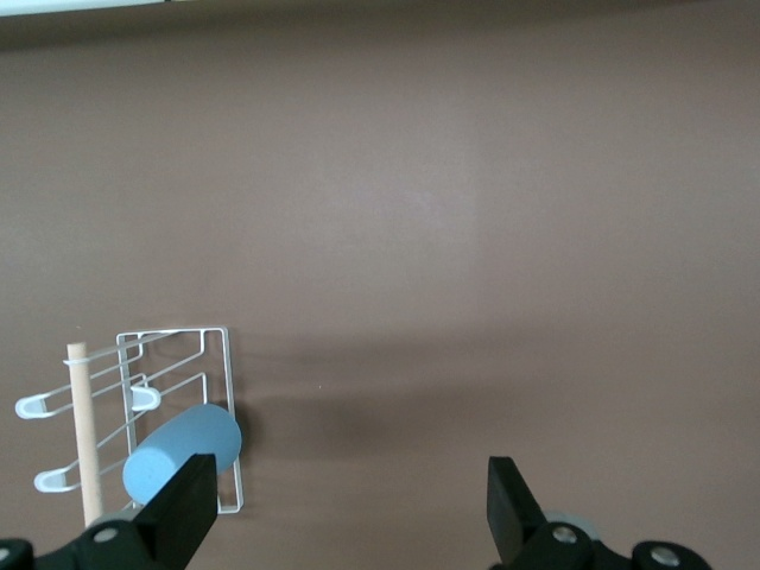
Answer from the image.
To bring the tool in line with the wooden rod at [78, 428], nudge it left.
In this image, the rack at [226, 374] sits on the gripper's left.
The wooden rod at [78, 428] appears at a camera distance of 15 inches.
The axial distance from the jaws to the rack at [226, 374] is 15 inches.
